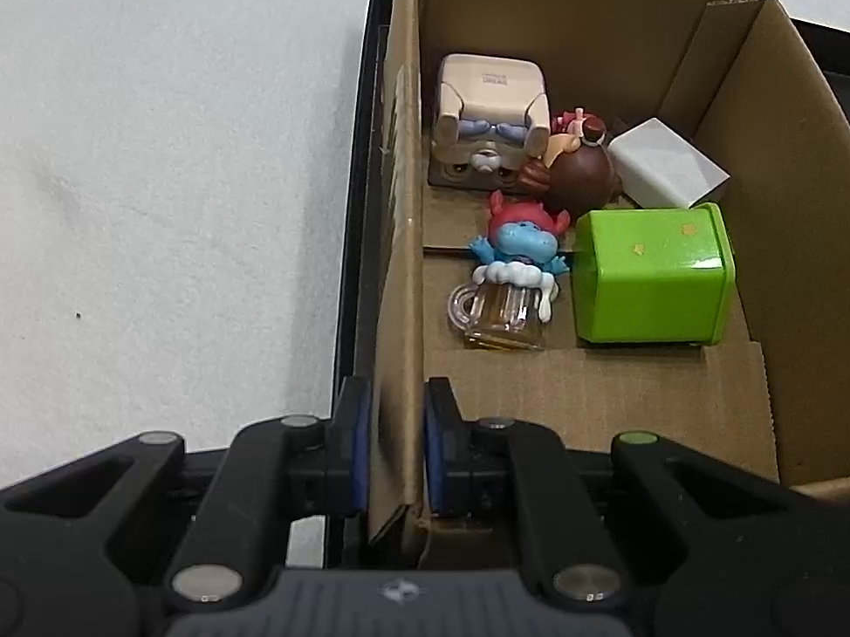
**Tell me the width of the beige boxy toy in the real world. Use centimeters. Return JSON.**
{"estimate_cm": 4.3}

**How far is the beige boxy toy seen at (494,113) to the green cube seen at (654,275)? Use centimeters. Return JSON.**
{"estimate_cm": 8.5}

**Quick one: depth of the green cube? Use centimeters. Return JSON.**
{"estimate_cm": 20.6}

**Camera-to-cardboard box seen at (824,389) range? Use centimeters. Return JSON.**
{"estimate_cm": 18.1}

